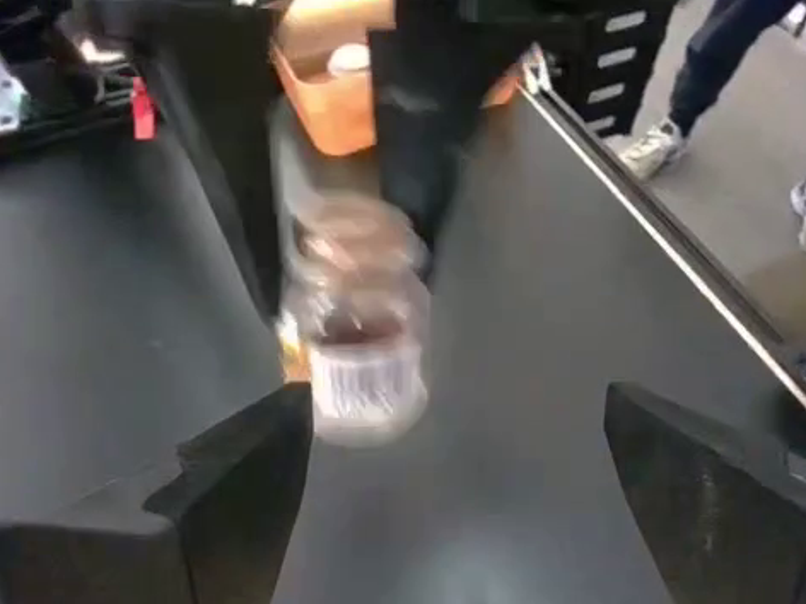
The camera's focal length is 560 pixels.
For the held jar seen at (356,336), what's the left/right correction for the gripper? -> 25 mm left.
